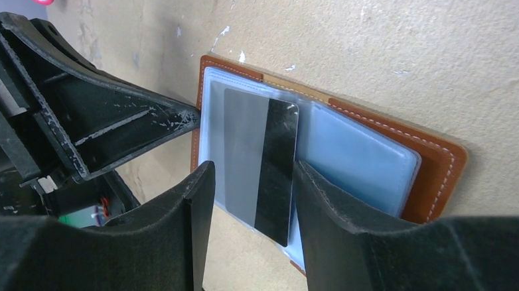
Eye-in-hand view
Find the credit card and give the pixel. x=262, y=158
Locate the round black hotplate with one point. I can't find the round black hotplate in this picture.
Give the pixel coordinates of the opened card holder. x=435, y=165
